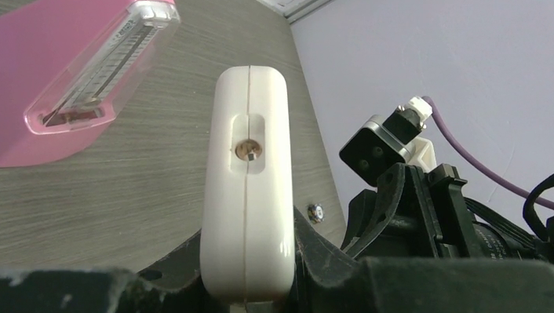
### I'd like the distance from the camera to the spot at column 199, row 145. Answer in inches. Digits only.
19.4

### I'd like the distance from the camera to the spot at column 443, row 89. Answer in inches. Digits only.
30.1

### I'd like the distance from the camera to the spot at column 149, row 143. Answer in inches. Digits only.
16.5

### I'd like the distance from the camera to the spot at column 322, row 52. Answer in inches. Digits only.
36.0

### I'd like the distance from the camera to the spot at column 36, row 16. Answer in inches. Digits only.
8.9

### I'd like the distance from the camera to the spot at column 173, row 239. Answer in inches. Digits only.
15.9

